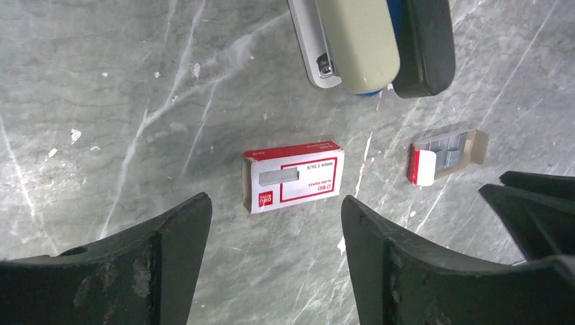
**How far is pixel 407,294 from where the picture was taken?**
Approximately 2.6 inches.

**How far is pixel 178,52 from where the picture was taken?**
Approximately 5.9 inches.

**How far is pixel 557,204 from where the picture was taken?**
Approximately 8.5 inches.

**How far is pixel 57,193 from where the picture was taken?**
Approximately 5.8 inches.

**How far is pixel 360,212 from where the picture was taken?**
Approximately 4.4 inches.

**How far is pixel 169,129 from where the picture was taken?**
Approximately 6.3 inches.

